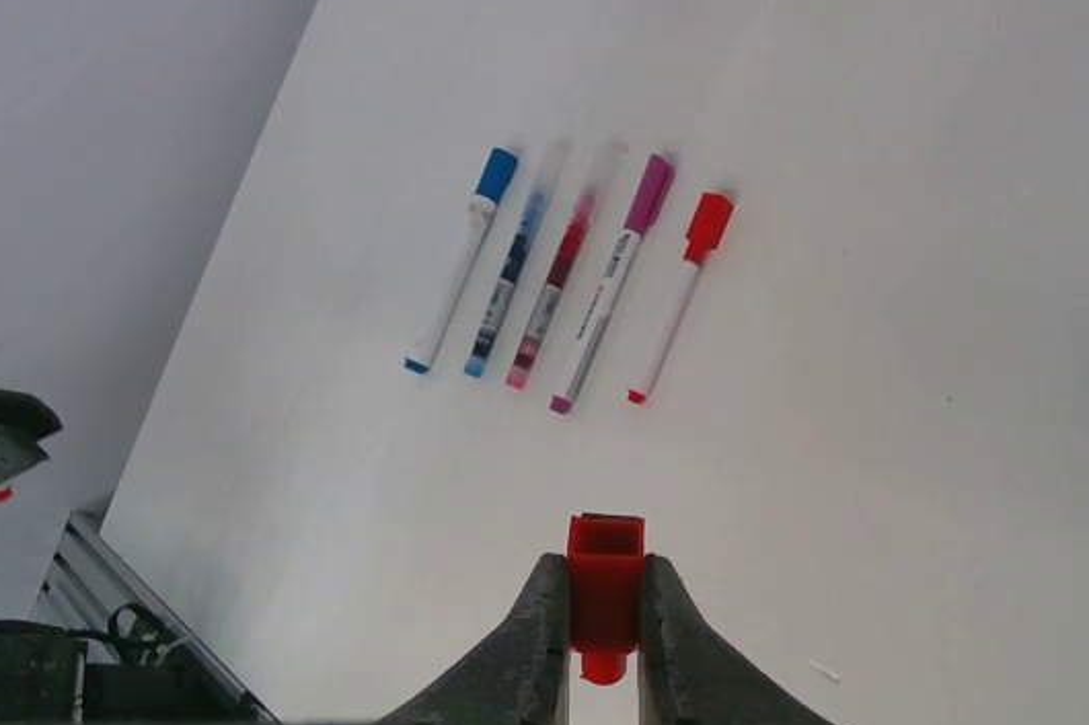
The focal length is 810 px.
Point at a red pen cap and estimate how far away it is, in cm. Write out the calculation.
Location: (716, 208)
Opposite edges: (693, 262), (721, 193)
Apparent size = sqrt((721 - 693)^2 + (262 - 193)^2) = 74 px
True size: about 3.5 cm
Depth = focal length * true size / apparent size = 810 * 3.5 / 74 = 38.3 cm
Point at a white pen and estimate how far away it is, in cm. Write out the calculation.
Location: (500, 165)
Opposite edges: (413, 371), (508, 150)
Apparent size = sqrt((508 - 413)^2 + (371 - 150)^2) = 241 px
True size: about 14.4 cm
Depth = focal length * true size / apparent size = 810 * 14.4 / 241 = 48.4 cm
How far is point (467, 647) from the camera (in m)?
0.416
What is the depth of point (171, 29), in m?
0.690
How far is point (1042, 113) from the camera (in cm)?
30.8
